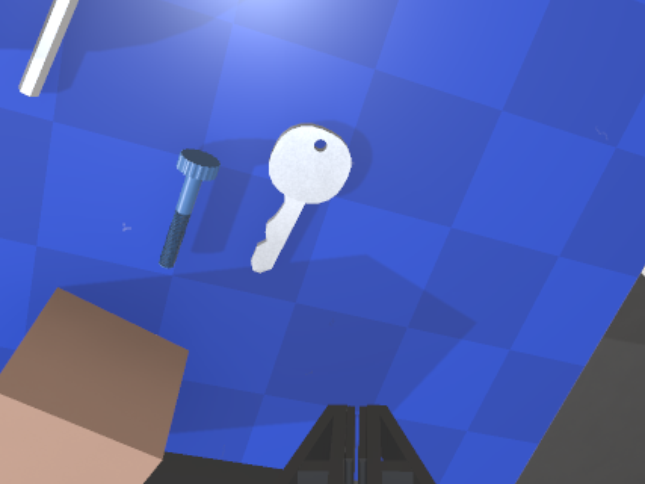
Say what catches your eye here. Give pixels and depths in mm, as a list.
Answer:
- cube (64,430): 167 mm
- bolt (195,171): 173 mm
- key (301,182): 185 mm

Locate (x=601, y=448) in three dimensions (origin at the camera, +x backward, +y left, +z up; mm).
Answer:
(-1363, -655, -482)

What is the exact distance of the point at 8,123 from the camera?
0.577 feet

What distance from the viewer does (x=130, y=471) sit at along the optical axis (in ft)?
0.575

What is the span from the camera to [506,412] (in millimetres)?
240

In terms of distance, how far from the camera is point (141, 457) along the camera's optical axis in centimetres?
17.3

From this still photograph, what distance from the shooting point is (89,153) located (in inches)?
7.13

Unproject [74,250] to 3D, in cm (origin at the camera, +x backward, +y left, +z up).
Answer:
(-19.6, 7.9, -0.2)

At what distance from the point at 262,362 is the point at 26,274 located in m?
0.084

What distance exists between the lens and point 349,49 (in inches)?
6.67

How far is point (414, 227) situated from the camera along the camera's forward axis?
0.198 meters

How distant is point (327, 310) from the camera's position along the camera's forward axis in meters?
0.212
